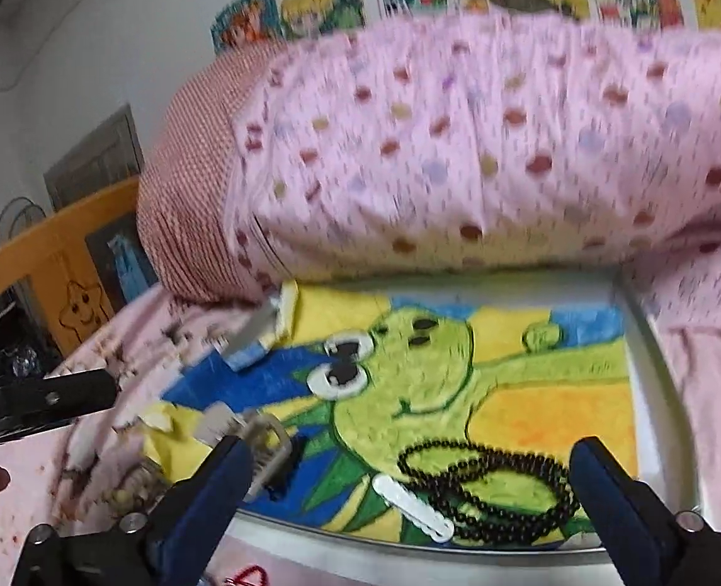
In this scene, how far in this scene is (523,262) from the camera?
0.981ft

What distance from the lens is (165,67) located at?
1.056 meters

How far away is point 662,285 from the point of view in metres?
0.267

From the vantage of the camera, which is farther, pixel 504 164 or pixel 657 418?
pixel 504 164

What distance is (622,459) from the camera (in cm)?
16.9

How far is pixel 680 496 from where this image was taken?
0.393ft

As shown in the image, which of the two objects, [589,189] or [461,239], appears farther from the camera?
[461,239]

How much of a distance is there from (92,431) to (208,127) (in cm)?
36.3

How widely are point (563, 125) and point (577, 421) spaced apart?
201 millimetres

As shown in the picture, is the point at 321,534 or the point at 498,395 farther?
the point at 498,395

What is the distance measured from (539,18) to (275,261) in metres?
0.390

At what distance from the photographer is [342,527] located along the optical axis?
189 millimetres

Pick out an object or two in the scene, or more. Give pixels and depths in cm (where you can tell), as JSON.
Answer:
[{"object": "necklace", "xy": [493, 489]}, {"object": "white hair clip", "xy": [414, 509], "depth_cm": 18.0}]

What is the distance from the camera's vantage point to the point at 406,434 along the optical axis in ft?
0.789

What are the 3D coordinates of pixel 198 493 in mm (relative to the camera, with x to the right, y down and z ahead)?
(-40, 46, 78)

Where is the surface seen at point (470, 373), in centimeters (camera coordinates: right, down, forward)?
(8.1, 5.9, 27.4)

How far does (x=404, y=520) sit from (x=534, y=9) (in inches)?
41.25

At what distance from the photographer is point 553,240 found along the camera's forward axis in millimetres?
259
